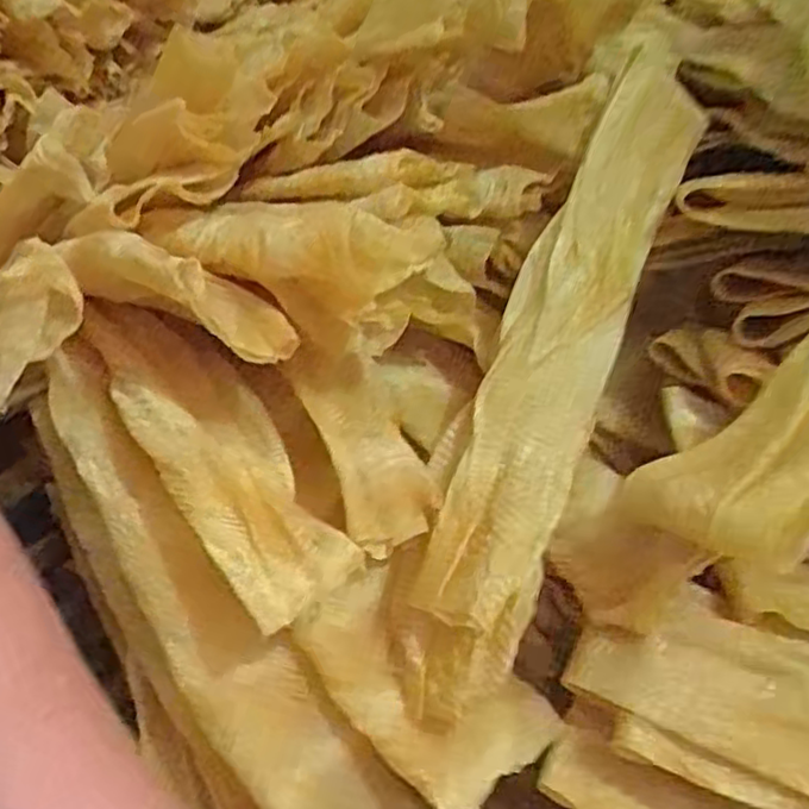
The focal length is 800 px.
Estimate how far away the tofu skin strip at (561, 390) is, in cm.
43.4
